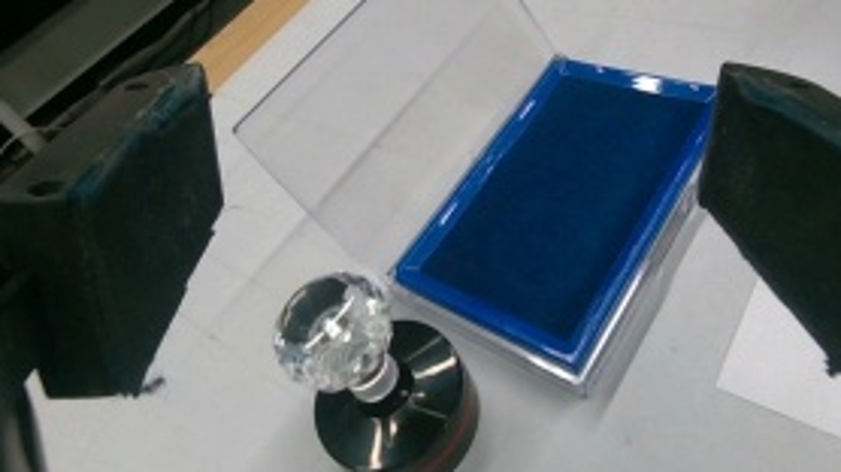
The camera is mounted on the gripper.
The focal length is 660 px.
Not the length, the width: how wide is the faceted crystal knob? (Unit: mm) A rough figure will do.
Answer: 32
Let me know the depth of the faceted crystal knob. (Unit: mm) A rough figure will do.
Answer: 179
